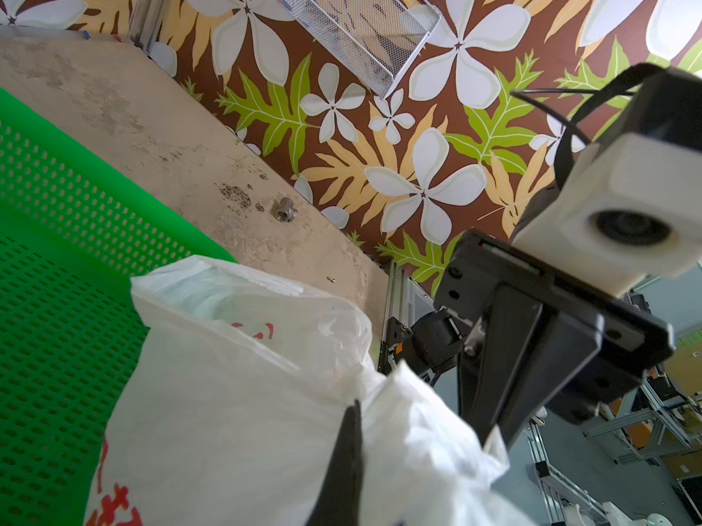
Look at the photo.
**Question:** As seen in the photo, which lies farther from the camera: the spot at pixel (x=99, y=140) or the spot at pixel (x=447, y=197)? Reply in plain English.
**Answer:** Of the spot at pixel (x=99, y=140) and the spot at pixel (x=447, y=197), the one with the larger depth is the spot at pixel (x=447, y=197).

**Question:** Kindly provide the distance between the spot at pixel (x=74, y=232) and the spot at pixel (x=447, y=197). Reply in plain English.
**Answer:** In the real scene, the spot at pixel (x=74, y=232) and the spot at pixel (x=447, y=197) are separated by 64.2 centimeters, point to point.

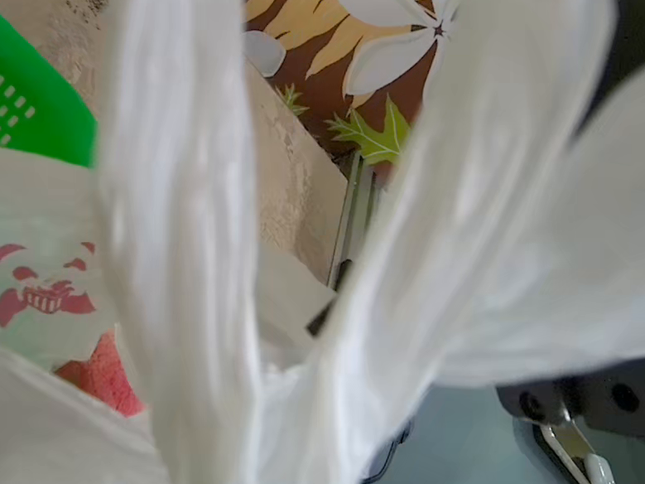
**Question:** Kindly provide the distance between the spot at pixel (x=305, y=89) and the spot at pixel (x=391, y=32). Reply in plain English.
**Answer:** In the real scene, the spot at pixel (x=305, y=89) and the spot at pixel (x=391, y=32) are separated by 13.7 centimeters, point to point.

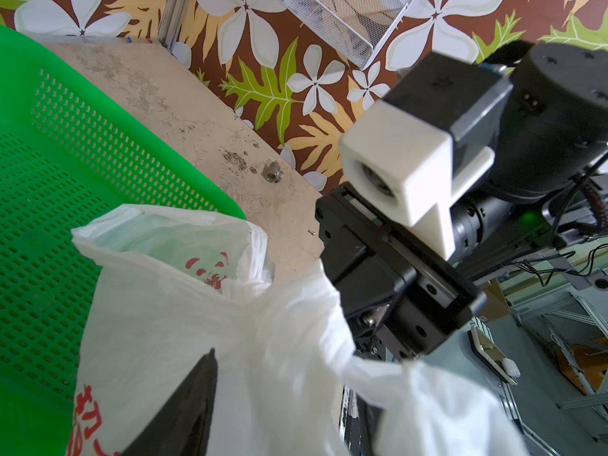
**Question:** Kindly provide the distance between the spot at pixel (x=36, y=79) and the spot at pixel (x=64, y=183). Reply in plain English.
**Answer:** In the real scene, the spot at pixel (x=36, y=79) and the spot at pixel (x=64, y=183) are separated by 11.2 centimeters, point to point.

